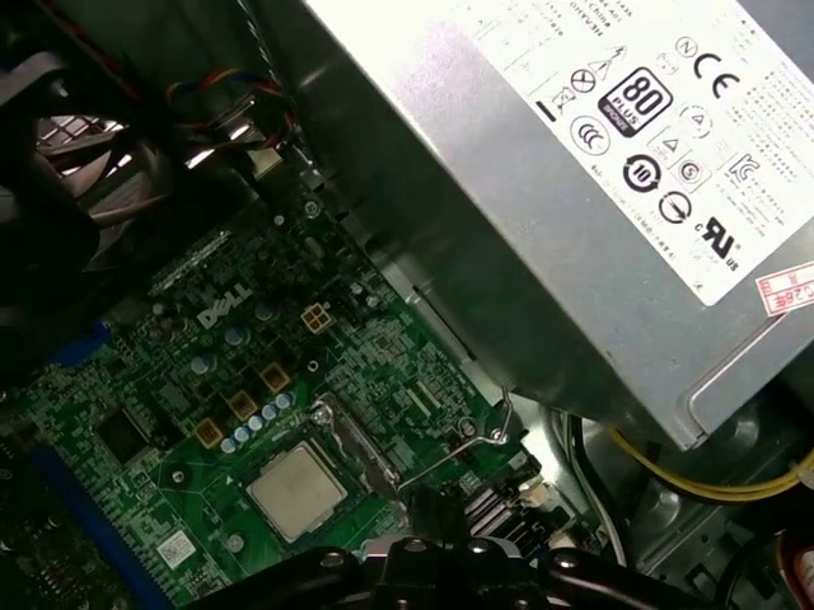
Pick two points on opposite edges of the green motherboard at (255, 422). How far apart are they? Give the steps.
Real span ~ 16.0 cm
Opposite edges: (119, 532), (405, 303)
Span in pixels = sqrt((405 - 119)**2 + (532 - 303)**2) = 366 px
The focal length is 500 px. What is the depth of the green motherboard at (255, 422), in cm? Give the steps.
Depth = focal length * real span / span in pixels = 500 * 16.0 / 366 = 21.9 cm
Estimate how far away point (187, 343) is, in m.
0.224
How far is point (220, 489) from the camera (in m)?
0.218
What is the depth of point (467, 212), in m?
0.094
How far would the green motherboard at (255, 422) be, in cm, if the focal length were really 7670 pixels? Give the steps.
Depth = focal length * real span / span in pixels = 7670 * 16.0 / 366 = 335.3 cm
